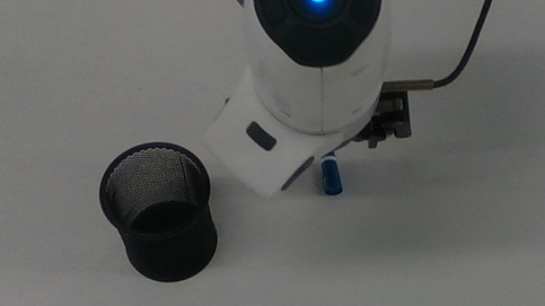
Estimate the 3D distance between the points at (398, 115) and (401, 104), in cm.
0.9
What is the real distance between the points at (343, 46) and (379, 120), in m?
0.293
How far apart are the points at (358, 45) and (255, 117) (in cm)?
14.8
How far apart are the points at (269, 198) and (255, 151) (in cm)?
3.2
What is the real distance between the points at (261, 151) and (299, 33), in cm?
15.0
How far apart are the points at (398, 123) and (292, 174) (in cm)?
13.9
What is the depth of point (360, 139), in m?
0.807
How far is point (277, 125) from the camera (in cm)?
66.5
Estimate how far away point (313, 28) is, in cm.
53.2
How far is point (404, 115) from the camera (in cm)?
77.9
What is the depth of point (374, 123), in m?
0.832
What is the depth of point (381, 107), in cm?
77.9
